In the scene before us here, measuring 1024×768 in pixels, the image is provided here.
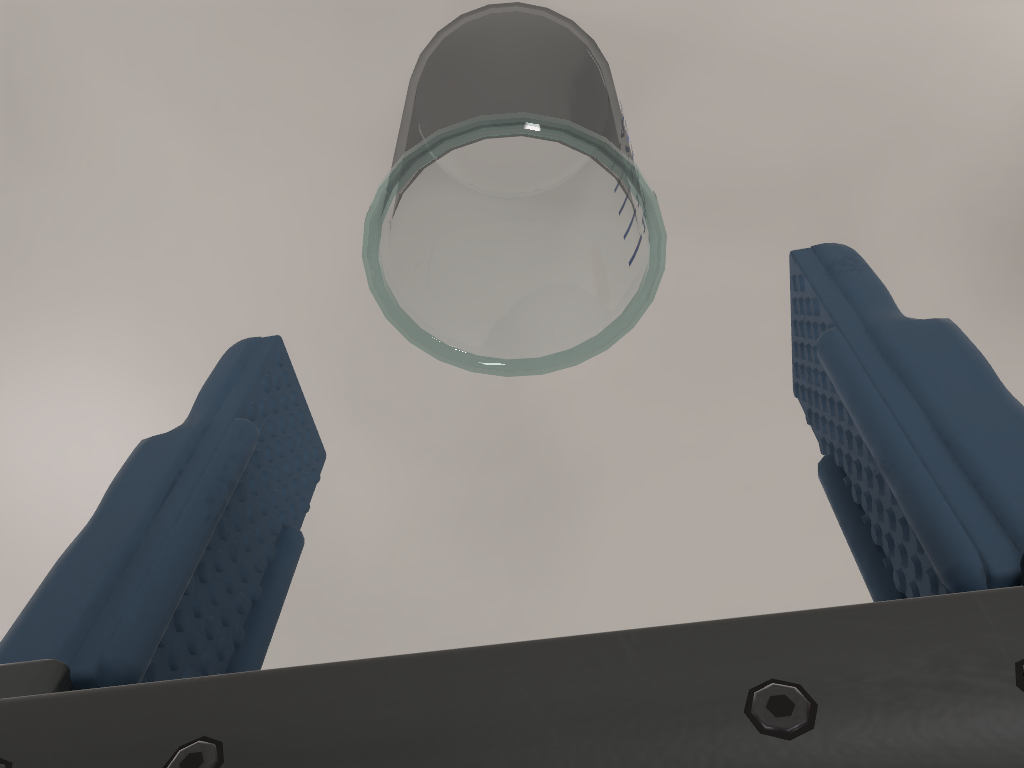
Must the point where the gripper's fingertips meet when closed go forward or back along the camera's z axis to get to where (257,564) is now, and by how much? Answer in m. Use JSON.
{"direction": "back", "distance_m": 0.025}

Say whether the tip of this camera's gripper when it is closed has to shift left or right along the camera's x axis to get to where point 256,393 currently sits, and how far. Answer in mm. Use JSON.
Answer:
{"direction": "left", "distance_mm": 47}

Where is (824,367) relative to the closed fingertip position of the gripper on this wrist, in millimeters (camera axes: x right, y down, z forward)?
(38, 2, -38)

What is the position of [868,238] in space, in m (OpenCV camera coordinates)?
(0.112, -0.046, 0.266)

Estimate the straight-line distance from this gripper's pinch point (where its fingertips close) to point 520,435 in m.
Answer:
0.17

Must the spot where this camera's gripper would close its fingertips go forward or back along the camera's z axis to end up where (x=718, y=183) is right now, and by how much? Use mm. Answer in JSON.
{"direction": "forward", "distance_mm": 100}

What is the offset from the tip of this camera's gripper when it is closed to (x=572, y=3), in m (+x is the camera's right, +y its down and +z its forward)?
(0.011, -0.094, 0.065)

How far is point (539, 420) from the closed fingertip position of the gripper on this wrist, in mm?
166

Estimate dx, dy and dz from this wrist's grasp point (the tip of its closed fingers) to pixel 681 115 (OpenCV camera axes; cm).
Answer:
(4.3, -7.2, 8.6)

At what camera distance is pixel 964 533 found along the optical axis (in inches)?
3.22

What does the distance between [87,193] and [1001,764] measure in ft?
0.88

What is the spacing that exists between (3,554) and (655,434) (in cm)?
28.6

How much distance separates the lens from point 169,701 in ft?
0.23

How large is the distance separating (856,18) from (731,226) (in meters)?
0.07

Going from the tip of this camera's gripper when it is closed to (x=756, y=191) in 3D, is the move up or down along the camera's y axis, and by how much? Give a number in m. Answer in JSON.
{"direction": "up", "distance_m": 0.054}

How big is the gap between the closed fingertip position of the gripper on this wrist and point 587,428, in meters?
0.17

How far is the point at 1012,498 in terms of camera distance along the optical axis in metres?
0.08

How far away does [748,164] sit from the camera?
24.9cm

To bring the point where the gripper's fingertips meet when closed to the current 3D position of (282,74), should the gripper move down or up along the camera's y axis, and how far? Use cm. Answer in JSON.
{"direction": "up", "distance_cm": 8.0}

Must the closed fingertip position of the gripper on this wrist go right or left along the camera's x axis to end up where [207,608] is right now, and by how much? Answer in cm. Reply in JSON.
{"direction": "left", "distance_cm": 4.5}
